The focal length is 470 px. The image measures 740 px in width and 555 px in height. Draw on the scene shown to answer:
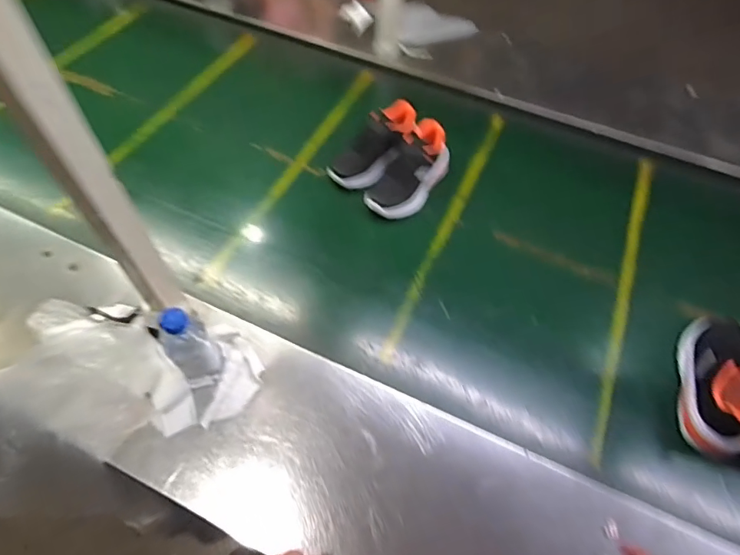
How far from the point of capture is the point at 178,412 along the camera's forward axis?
672mm

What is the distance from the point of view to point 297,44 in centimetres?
123.6

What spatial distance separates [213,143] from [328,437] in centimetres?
69.5

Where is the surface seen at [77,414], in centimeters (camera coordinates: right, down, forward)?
(-40.8, 19.1, 64.6)

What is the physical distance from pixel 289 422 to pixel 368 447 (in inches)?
4.68

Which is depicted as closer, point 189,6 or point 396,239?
point 396,239

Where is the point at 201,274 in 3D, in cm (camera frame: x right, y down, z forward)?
(-30.3, -0.5, 82.9)

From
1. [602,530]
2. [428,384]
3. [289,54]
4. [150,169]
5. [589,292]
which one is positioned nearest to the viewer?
[602,530]

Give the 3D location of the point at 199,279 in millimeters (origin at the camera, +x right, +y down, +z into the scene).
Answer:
(-307, 4, 830)

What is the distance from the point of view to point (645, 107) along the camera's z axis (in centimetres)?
119.8

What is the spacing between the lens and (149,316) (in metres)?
0.702

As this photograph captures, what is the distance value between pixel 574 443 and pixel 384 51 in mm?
1005

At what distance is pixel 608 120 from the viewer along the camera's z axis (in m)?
1.300

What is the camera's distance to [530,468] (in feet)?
2.168

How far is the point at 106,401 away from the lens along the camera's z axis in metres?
0.655

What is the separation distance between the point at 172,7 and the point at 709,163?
4.678 feet

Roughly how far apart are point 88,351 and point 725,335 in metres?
0.954

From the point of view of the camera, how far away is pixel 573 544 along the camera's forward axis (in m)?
0.614

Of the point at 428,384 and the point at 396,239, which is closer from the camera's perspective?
the point at 396,239

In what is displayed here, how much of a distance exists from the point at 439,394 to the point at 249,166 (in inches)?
25.99

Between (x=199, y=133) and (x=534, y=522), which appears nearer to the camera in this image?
(x=534, y=522)

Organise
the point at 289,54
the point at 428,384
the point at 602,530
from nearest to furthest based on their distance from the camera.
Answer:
the point at 602,530
the point at 428,384
the point at 289,54

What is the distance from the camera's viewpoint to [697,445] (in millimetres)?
702
